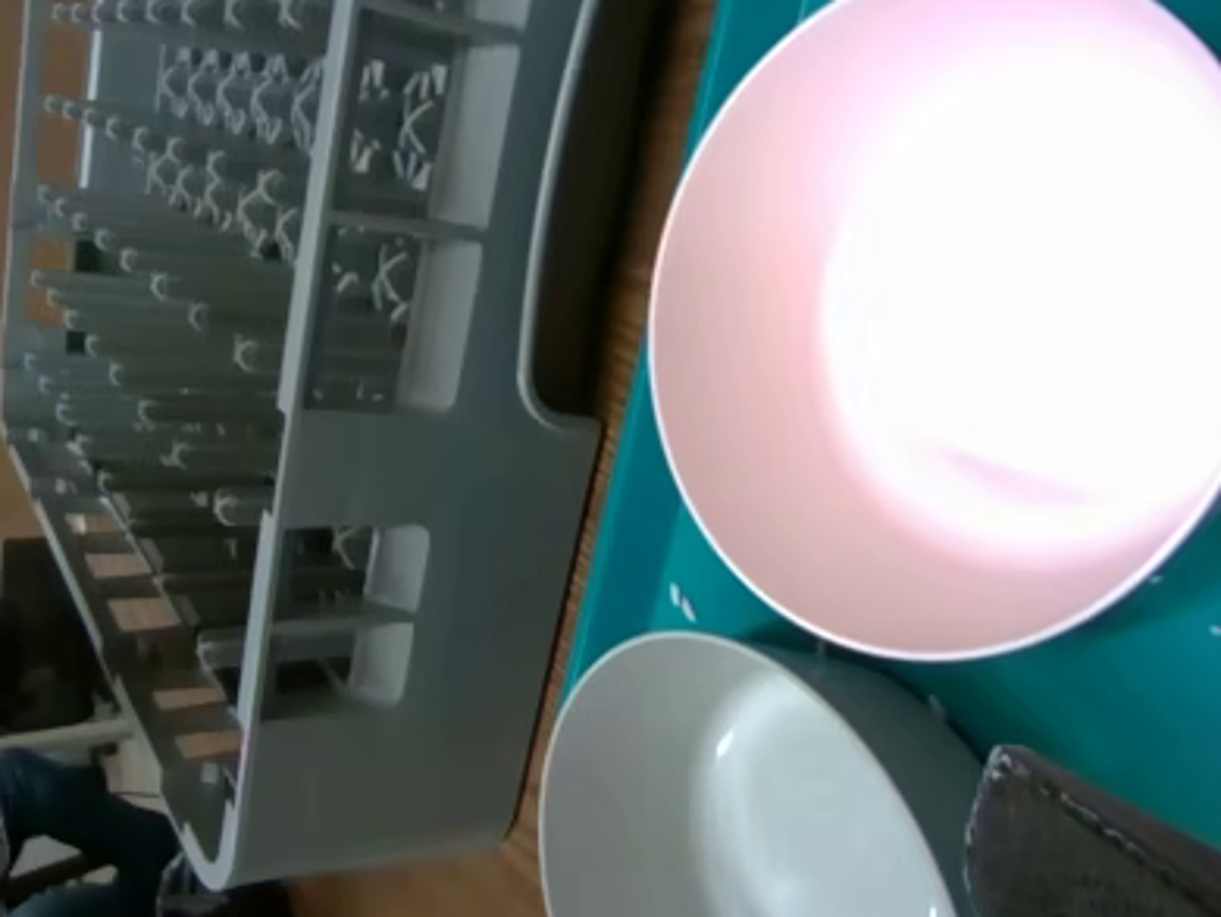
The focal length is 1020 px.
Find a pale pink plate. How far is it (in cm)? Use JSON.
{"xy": [978, 333], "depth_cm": 20.1}
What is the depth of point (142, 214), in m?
0.63
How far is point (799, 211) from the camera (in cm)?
22.5
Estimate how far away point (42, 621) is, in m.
3.78
